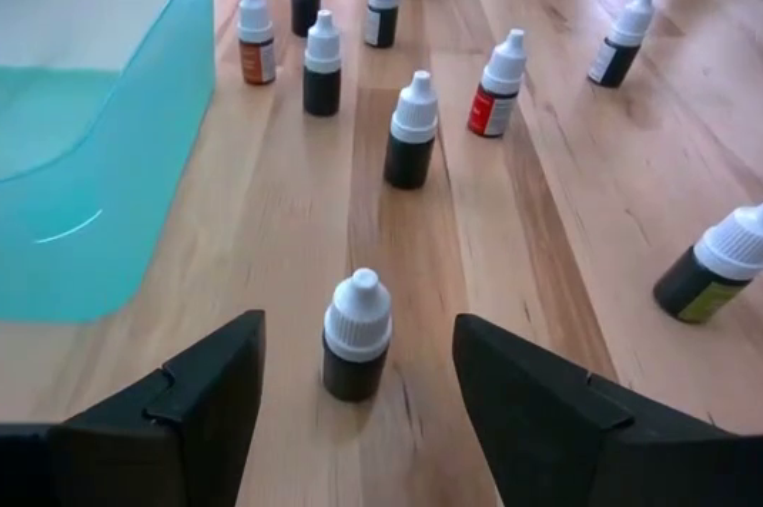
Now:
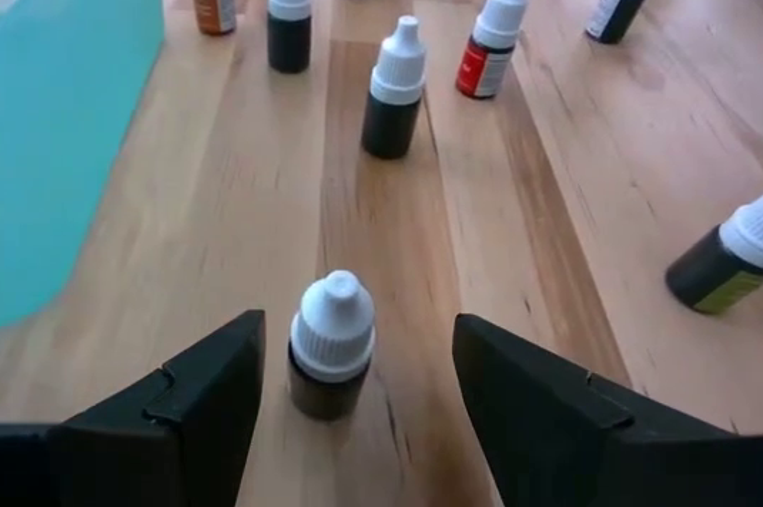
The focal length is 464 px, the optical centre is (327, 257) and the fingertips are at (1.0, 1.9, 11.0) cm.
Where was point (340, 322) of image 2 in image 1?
[364, 308]
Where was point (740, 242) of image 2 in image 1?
[711, 258]
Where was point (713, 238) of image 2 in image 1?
[690, 255]
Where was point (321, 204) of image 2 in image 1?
[348, 227]
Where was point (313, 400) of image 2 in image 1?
[341, 381]
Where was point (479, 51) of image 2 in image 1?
[487, 97]
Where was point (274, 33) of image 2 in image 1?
[309, 83]
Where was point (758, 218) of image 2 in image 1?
[722, 237]
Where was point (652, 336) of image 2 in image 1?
[639, 342]
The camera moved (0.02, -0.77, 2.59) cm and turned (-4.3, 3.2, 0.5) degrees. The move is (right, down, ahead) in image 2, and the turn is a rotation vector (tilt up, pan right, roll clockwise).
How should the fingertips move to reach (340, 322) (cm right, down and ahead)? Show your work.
Match in image 1: (364, 308)
Lens distortion: small
Corrected for the turn = (364, 308) rotated by (4.3, -3.2, -0.5) degrees = (338, 273)
Disparity in y = 273 − 322 = -49 px
Pixels from centre = 273 − 257 = 16 px
Depth = (focal length × move down − pixels from centre × move ahead) ÷ disparity = (464 × (-0.77) − 16 × 2.59) ÷ (-49) = (-357.28 − 41.44) ÷ (-49) = -398.72 ÷ (-49) = 8.1 cm
Right of the camera = (x − centre x) × depth ÷ focal length = (340 − 327) × 8.1 ÷ 464 = 0.2 cm
Down from the camera = (y − centre y) × depth ÷ focal length = (322 − 257) × 8.1 ÷ 464 = 1.1 cm
From the fingertips = (right, down, depth) − fingertips = (0.2, 1.1, 8.1) − (1.0, 1.9, 11.0) = (-0.8, -0.8, -2.9) cm
Between the fingers? maybe
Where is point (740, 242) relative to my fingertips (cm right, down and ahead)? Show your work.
Match in image 1: (711, 258)
Lens distortion: small
Corrected for the turn = (711, 258) rotated by (4.3, -3.2, -0.5) degrees = (670, 221)
Disparity in x = 670 − 740 = -70 px
Pixels from centre = 670 − 327 = 343 px
Depth = (focal length × move right − pixels from centre × move ahead) ÷ disparity = (464 × 0.02 − 343 × 2.59) ÷ (-70) = (9.28 − 888.37) ÷ (-70) = -879.09 ÷ (-70) = 12.6 cm
Right of the camera ≈ 11.4 cm
Down from the camera ≈ -0.4 cm
From the fingertips = (right, down, depth) − fingertips = (11.4, -0.4, 12.6) − (1.0, 1.9, 11.0) = (10.4, -2.3, 1.6) cm
Between the fingers? no
